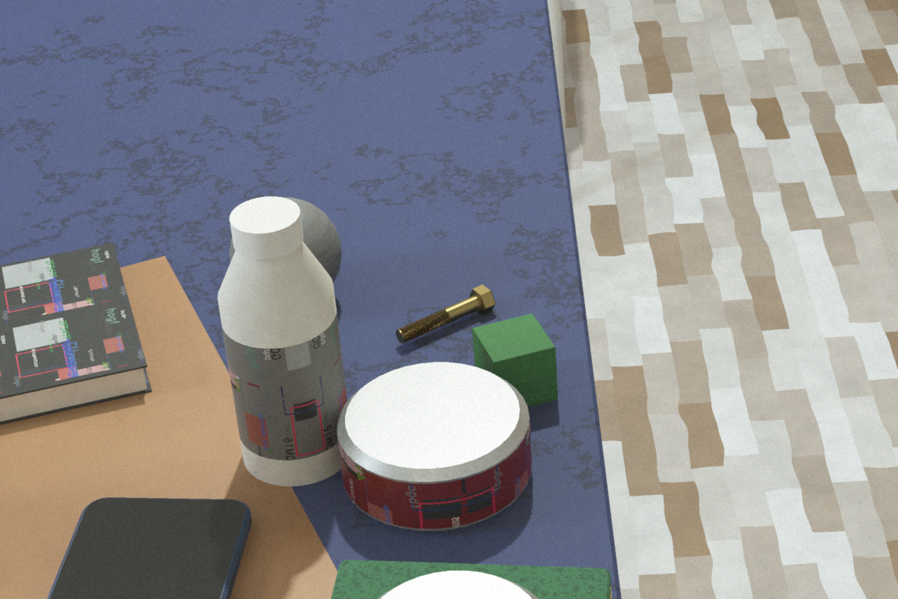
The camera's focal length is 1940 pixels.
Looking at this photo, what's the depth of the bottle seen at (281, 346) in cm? 82.9 cm
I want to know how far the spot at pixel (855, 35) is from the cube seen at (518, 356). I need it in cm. 217.6 cm
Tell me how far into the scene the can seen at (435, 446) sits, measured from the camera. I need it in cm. 83.2 cm
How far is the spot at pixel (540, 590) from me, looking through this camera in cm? 74.5 cm
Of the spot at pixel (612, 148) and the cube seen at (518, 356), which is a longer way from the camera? the spot at pixel (612, 148)
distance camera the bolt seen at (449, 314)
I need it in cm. 96.2 cm
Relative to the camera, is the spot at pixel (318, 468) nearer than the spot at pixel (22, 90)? yes
